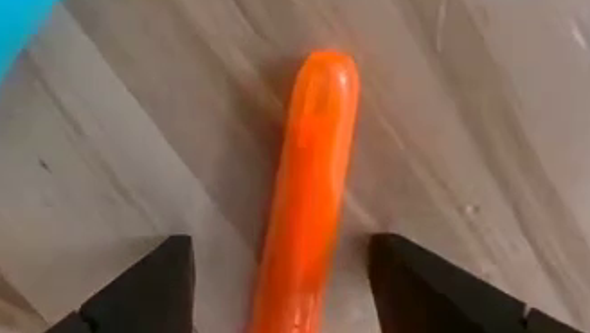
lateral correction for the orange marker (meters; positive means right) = +0.001
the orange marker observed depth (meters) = 0.102
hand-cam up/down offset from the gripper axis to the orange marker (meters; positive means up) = +0.005
